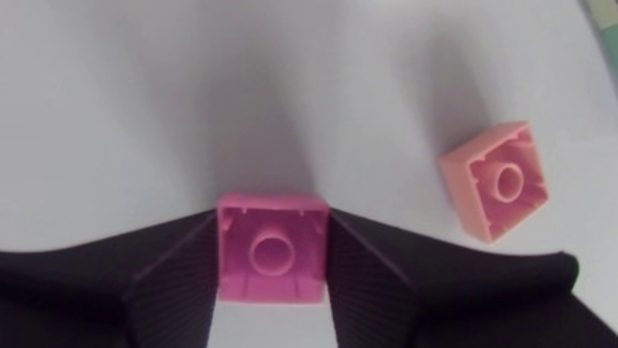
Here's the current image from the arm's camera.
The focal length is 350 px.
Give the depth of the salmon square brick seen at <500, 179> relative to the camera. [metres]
Around 0.110 m.

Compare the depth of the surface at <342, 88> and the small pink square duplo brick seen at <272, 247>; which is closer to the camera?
The closer one is the small pink square duplo brick seen at <272, 247>.

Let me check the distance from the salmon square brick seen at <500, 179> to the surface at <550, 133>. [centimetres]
Roughly 4.9 cm.

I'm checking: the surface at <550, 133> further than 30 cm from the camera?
no

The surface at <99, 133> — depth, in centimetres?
The surface at <99, 133> sits about 11.1 cm away.

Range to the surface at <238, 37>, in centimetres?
11.3 cm from the camera.

